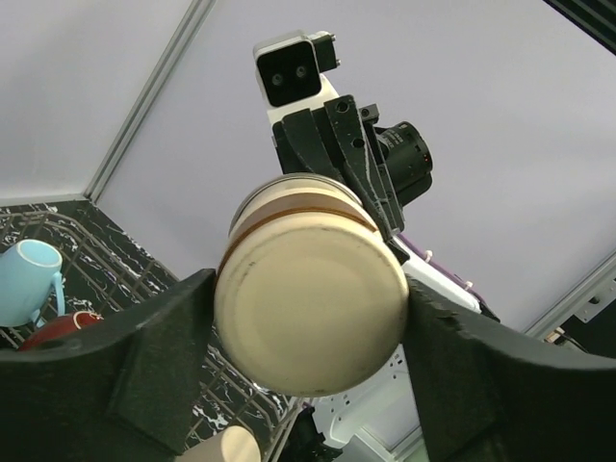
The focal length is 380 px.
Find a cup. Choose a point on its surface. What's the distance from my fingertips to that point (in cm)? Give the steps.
Where the fingertips would meet: at (304, 283), depth ≈ 14.9 cm
Cup: at (310, 308), depth ≈ 12.1 cm
Forward = object depth - fingertip depth = 12.1 - 14.9 = -2.8 cm
Right of the fingertips ≈ 0.2 cm
Down from the fingertips ≈ 0.5 cm
Straight-line distance = √(forward² + right² + down²) = √((-2.8)² + 0.2² + 0.5²) = 2.9 cm
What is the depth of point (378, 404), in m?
0.56
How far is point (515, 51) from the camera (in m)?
0.73
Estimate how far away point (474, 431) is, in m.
0.08
